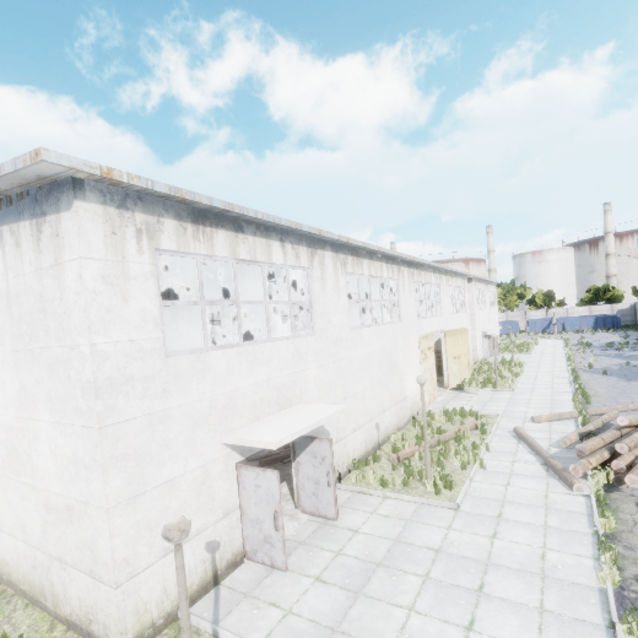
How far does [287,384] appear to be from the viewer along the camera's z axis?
10.7 meters

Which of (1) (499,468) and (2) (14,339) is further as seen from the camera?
(1) (499,468)

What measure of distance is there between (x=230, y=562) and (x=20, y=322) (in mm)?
6571

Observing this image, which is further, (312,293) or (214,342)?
(214,342)

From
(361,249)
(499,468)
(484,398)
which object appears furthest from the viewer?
(484,398)

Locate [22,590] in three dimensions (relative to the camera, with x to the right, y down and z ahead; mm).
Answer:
(-6359, 5834, 7999)

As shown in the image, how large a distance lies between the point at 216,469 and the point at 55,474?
2.96 metres

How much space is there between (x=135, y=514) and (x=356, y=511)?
6.25 meters

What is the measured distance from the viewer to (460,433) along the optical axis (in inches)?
646

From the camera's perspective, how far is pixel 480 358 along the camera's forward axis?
37.2 meters

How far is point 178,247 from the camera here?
7.87m

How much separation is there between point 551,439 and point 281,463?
34.2 feet

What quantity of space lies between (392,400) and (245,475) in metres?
9.89

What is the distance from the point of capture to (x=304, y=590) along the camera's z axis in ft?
25.1

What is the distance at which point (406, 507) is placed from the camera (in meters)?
10.8

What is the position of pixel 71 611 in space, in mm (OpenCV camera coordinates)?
(-4595, 5439, 6941)

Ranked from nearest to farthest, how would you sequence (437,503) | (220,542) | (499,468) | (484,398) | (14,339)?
(14,339) → (220,542) → (437,503) → (499,468) → (484,398)

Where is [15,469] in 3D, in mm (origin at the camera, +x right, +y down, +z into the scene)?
(-6313, 3128, 7840)

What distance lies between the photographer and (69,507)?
22.2 ft

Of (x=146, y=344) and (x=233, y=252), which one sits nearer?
(x=146, y=344)

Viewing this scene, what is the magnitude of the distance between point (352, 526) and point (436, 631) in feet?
11.9

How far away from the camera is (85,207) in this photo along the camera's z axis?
20.7 feet

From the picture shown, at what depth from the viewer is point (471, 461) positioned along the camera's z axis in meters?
13.6
